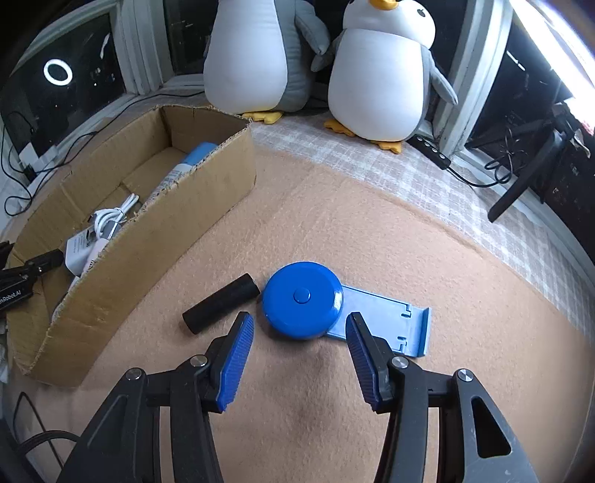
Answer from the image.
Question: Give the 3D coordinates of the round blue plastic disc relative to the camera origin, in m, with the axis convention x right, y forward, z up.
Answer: (0.002, 0.135, -0.025)

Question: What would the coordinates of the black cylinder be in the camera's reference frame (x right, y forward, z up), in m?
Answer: (-0.047, 0.134, -0.028)

